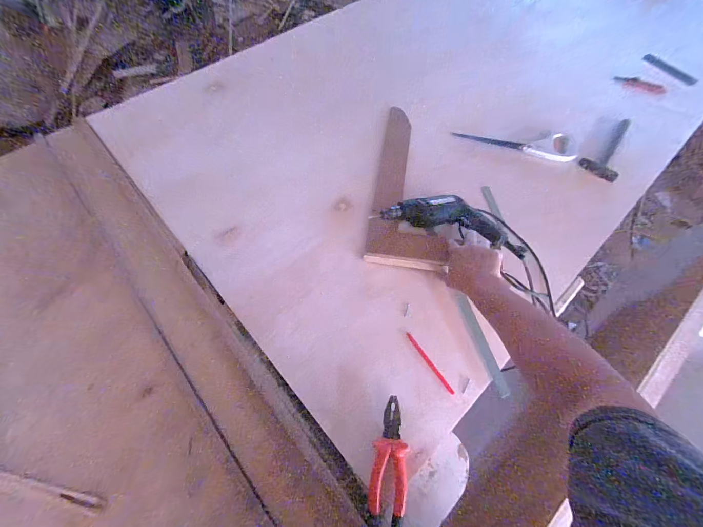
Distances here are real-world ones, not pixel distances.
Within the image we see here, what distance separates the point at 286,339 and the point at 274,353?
0.039 meters

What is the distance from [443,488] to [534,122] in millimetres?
988

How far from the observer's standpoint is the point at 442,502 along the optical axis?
1.622ft

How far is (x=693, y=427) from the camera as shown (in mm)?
1090

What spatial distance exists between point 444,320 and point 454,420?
7.15 inches

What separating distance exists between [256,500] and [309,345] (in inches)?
10.31

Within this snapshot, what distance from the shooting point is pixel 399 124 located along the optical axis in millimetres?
847

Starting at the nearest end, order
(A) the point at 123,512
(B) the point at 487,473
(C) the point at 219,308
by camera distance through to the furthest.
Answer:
(A) the point at 123,512 < (B) the point at 487,473 < (C) the point at 219,308

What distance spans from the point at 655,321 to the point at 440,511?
896 mm

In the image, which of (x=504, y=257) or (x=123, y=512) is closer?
(x=123, y=512)

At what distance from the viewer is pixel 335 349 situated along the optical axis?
2.008ft

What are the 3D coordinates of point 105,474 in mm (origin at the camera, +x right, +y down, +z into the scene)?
(-345, 297, 414)

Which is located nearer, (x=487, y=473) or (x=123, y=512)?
(x=123, y=512)

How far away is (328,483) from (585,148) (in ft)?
3.392

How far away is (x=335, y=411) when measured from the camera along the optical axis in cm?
55.2

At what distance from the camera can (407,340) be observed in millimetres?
603

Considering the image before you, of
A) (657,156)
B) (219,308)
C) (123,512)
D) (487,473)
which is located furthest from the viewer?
(657,156)

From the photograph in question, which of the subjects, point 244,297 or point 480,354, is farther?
point 244,297

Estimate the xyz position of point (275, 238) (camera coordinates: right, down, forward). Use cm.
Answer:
(-18.1, -6.0, 70.2)

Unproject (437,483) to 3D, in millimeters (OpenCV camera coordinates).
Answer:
(147, 378, 505)

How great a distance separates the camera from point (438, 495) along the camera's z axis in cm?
49.9

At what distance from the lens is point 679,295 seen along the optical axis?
868 millimetres

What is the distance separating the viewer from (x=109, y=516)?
41.0cm
